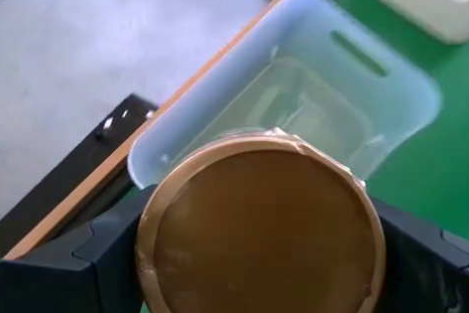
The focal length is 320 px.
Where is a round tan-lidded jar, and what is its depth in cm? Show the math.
Pixel: (262, 248)
Opposite edges: (139, 226), (380, 226)
Size in the image = 380 - 139 = 241 px
True size ≈ 6.0 cm
Depth = focal length * true size / size in the image = 320 * 6.0 / 241 = 8.0 cm
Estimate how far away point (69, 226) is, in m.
0.278
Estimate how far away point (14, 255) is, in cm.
27.3
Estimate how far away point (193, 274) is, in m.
0.084
